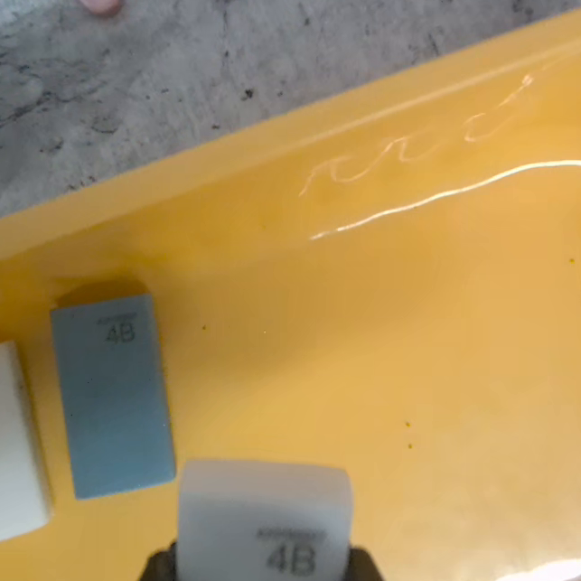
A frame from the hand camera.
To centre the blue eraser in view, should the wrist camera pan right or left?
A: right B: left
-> B
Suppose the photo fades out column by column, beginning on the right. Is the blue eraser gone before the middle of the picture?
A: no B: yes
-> A
